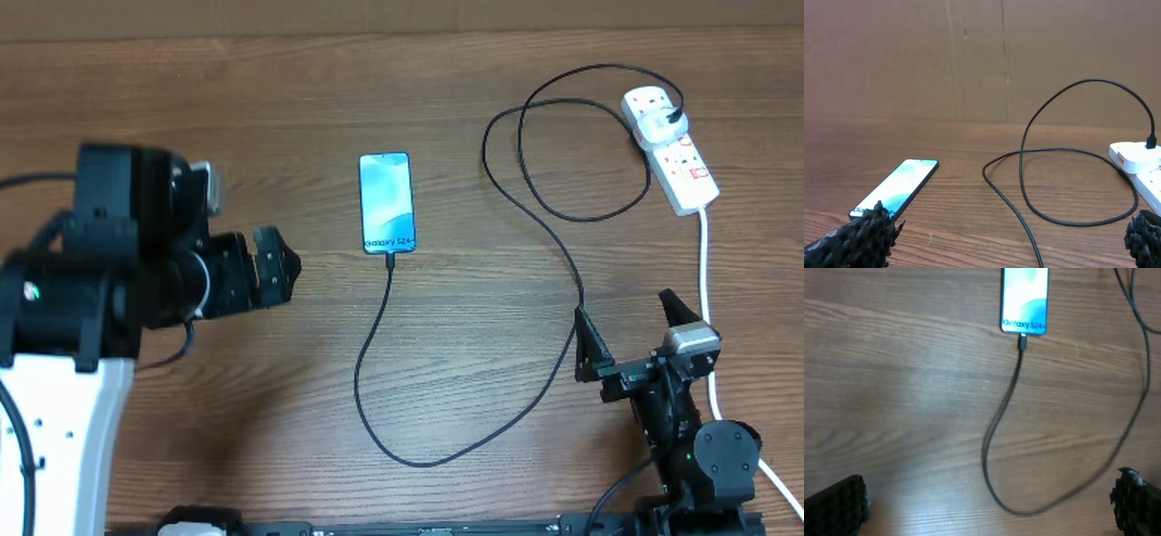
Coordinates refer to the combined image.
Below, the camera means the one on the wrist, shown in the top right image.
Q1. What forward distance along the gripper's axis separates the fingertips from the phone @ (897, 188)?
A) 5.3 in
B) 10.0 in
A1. B

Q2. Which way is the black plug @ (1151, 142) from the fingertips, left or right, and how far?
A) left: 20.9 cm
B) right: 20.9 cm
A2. B

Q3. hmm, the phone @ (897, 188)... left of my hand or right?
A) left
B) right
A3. A

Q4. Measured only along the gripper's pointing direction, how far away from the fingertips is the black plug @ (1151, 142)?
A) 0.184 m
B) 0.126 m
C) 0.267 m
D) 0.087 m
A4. C

